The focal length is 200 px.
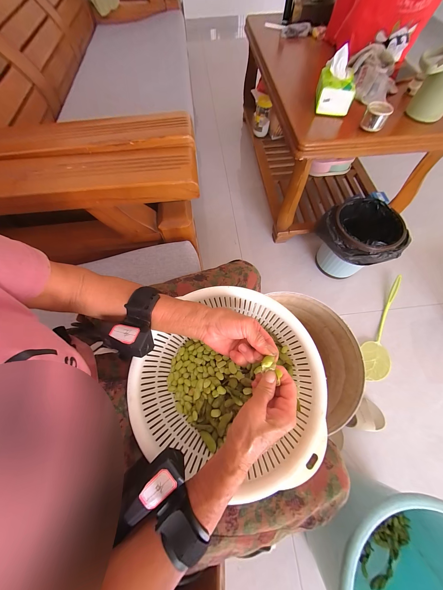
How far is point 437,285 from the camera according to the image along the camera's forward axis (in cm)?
87.9

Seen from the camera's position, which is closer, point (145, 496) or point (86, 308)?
point (145, 496)

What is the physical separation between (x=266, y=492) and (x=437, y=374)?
2.984ft

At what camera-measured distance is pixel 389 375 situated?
0.74m

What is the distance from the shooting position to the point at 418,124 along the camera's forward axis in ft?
2.05

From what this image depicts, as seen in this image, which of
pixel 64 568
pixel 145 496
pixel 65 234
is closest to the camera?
pixel 64 568

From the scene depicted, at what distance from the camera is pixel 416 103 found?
23.51 inches

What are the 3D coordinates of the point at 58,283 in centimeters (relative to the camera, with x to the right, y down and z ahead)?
(-19.9, -1.4, 24.8)

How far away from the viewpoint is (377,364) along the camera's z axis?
0.75m

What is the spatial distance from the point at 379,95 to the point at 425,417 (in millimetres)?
1103

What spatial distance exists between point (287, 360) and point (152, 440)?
0.23 metres

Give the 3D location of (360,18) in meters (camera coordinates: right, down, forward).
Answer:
(0.476, -0.945, 0.693)

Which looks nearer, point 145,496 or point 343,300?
point 145,496

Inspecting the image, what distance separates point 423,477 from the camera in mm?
613

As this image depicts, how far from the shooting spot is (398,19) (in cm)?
64.8

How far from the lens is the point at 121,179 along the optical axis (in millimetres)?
377

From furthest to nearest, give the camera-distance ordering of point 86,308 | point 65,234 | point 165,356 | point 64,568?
point 65,234 → point 165,356 → point 86,308 → point 64,568

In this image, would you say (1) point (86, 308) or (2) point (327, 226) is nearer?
(1) point (86, 308)

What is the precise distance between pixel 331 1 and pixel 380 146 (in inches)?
32.98

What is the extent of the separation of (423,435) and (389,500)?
0.45 metres

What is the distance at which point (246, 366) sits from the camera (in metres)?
0.34

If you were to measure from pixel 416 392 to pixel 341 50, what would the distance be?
110.4 cm

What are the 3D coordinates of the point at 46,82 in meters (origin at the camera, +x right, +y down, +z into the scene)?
(-0.657, -0.798, 0.761)
